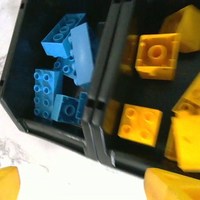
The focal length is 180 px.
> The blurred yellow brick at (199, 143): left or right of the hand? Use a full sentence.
To line up with the blurred yellow brick at (199, 143), the gripper must shift right.
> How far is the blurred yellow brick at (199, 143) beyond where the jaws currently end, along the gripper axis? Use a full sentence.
Looking down the gripper's axis, the fingertips are behind the blurred yellow brick at (199, 143) by 1.3 inches.
